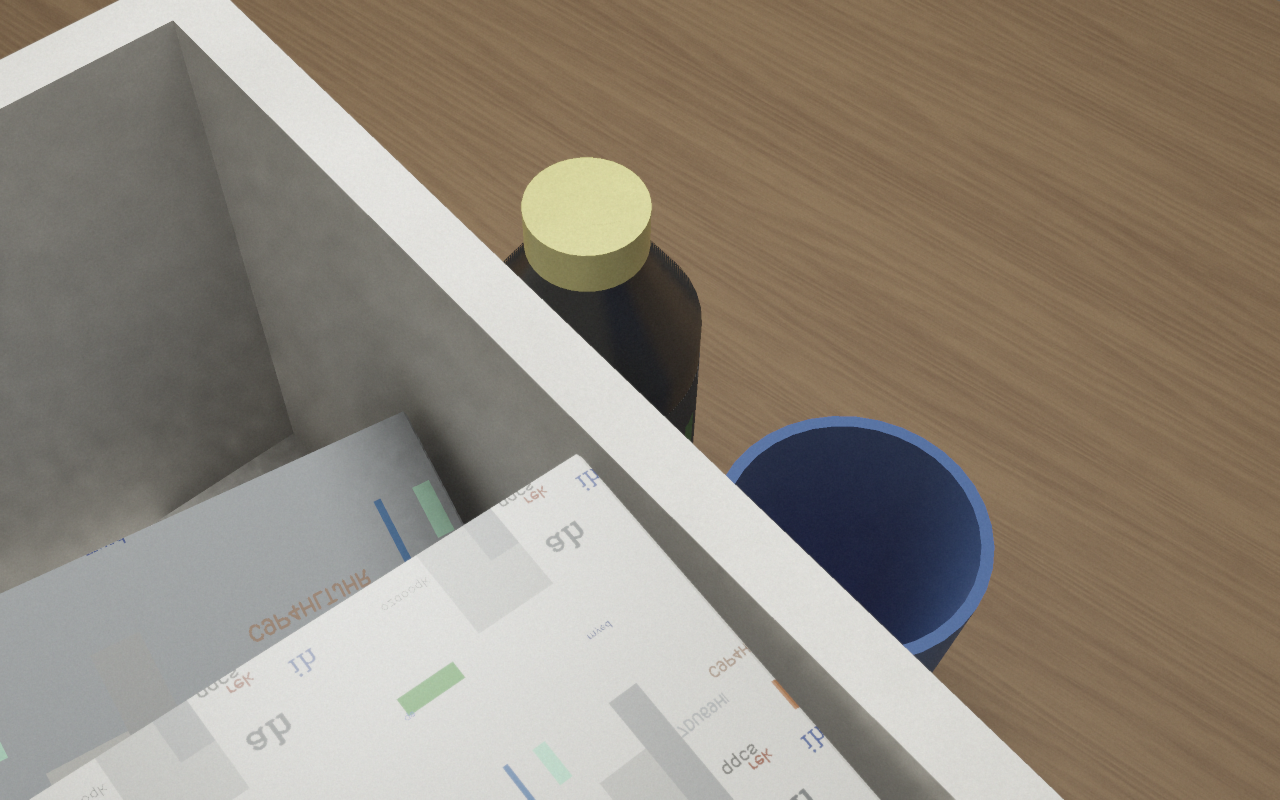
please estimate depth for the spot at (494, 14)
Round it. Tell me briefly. Maybe 24 inches.
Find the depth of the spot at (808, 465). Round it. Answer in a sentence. The depth is 16 inches.
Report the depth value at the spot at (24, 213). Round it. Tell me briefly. Around 15 inches.
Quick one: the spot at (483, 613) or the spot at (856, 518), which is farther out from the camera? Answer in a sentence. My answer is the spot at (856, 518).
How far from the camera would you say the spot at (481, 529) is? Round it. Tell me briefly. Looks like 11 inches.
